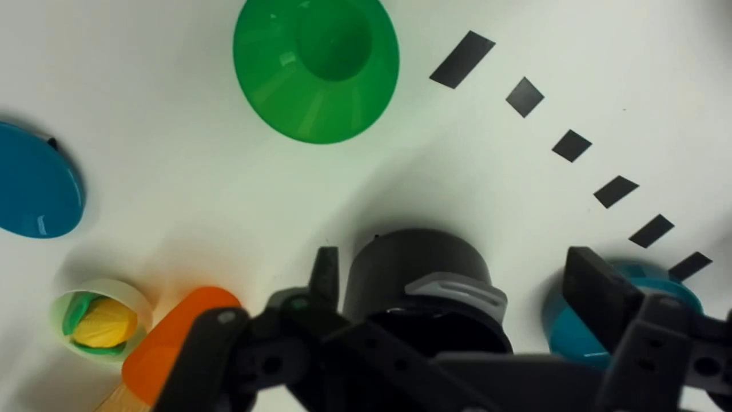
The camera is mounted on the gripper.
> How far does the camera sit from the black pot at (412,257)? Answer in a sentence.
The distance between the camera and the black pot at (412,257) comes out to 27.4cm.
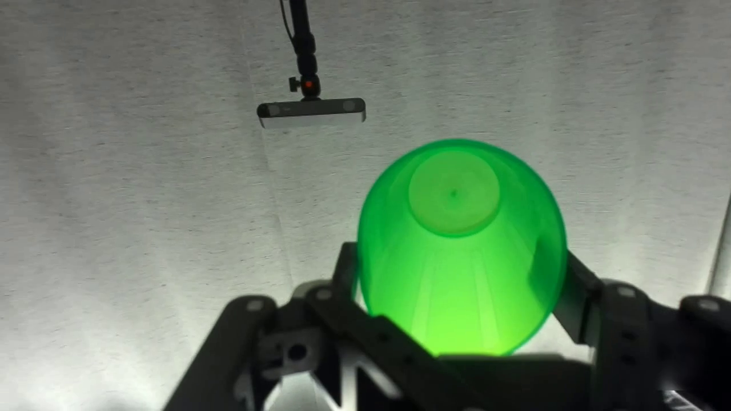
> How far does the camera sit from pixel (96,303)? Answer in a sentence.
The distance between the camera and pixel (96,303) comes out to 105.0cm.
